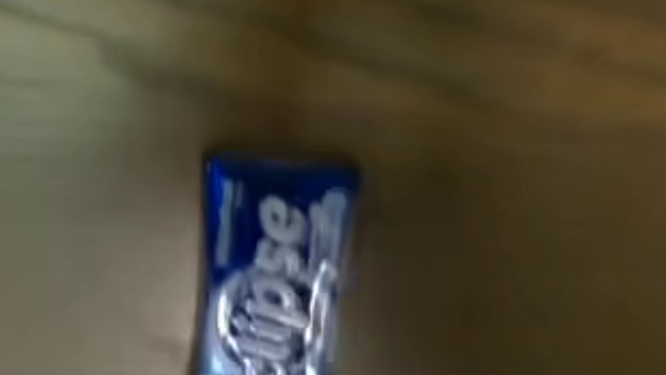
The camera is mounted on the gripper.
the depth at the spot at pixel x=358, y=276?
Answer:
19.8 centimetres
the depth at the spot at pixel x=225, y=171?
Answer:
16.7 centimetres
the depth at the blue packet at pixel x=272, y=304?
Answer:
17.0 centimetres
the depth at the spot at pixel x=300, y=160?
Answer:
18.9 centimetres
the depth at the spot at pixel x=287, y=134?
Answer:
18.7 centimetres
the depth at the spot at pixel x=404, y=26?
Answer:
18.5 centimetres
